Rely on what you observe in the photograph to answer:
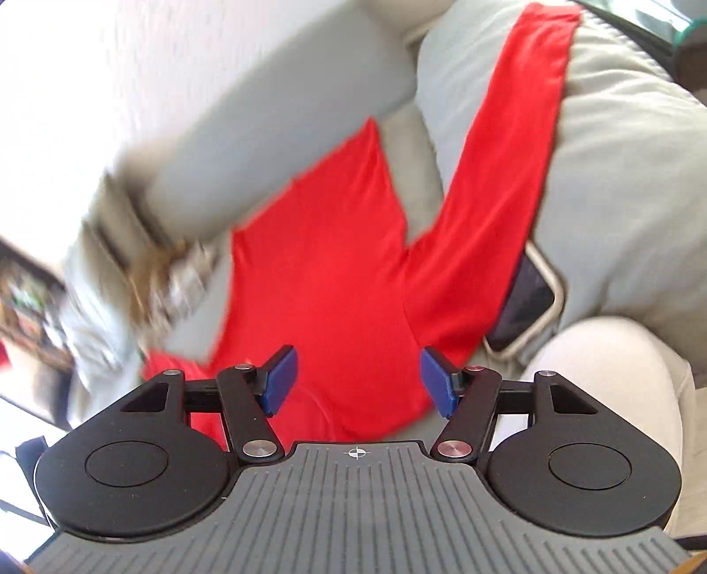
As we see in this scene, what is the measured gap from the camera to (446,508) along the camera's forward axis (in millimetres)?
42

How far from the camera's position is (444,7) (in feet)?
1.79

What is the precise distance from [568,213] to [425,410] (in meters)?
0.20

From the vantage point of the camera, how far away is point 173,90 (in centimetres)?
69.2

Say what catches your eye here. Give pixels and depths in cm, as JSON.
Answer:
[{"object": "shirt", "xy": [327, 283], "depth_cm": 43.6}]

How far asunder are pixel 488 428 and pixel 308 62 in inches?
28.15

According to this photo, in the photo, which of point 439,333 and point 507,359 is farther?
point 439,333

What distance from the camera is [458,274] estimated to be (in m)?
0.30

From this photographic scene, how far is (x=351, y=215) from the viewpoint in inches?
19.27

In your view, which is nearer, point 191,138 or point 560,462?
point 560,462

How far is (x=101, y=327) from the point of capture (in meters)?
0.97

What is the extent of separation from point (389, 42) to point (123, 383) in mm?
1269

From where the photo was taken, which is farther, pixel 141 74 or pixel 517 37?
pixel 141 74

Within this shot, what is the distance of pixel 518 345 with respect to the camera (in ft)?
0.79

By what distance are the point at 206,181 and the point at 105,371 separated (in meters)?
0.99

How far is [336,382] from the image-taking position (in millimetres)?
326

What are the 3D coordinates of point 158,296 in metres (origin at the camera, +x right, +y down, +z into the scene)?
(-0.564, 0.040, 0.793)

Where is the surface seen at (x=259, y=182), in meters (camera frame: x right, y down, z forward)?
(-0.254, -0.245, 0.764)
